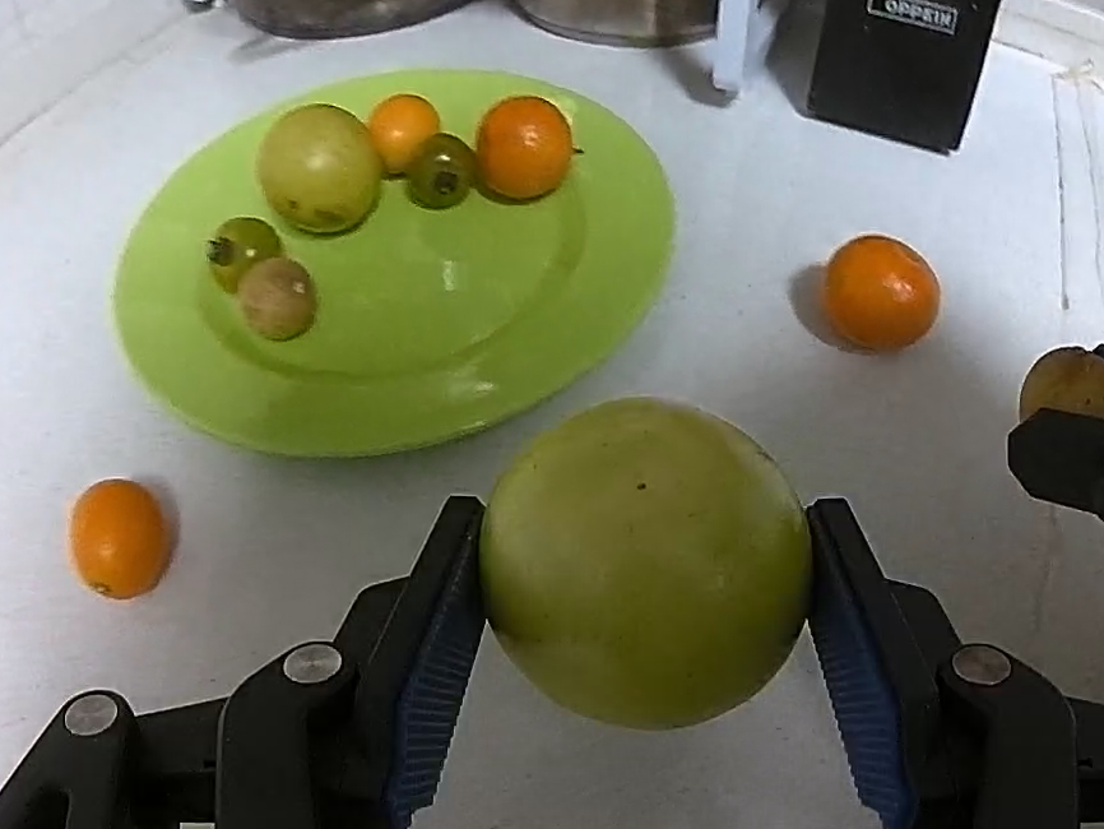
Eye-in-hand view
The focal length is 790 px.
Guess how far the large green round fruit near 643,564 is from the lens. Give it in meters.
0.090 meters
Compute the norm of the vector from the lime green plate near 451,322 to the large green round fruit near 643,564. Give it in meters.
0.191 meters
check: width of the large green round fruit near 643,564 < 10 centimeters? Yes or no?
yes
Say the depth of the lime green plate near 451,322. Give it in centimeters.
26.7 centimeters
